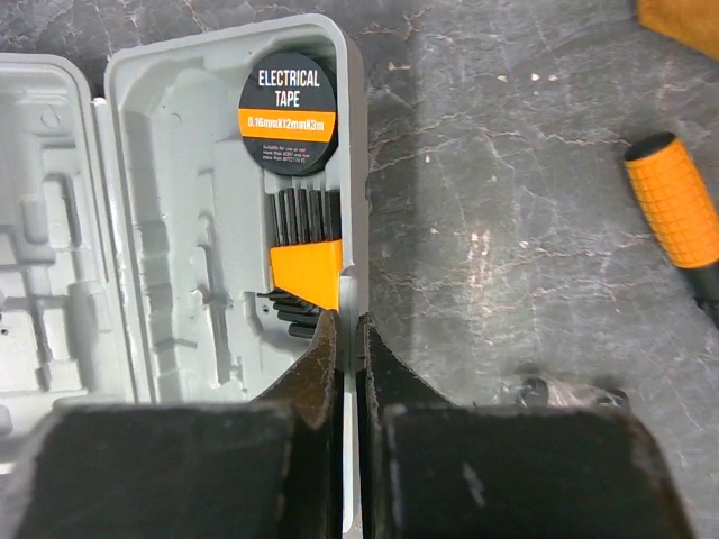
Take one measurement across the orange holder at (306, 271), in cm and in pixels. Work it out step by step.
True size ≈ 2.2 cm
Edges: (306, 244), (306, 300)
Size in pixels = 300 - 244 = 56 px
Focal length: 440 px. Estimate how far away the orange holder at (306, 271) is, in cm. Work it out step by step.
Depth = focal length · true size / size in pixels = 440 · 2.2 / 56 = 17.3 cm
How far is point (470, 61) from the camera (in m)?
0.187
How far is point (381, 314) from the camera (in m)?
0.220
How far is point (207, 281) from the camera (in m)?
0.206
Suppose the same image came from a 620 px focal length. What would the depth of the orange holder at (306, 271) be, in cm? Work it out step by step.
Depth = focal length · true size / size in pixels = 620 · 2.2 / 56 = 24.4 cm
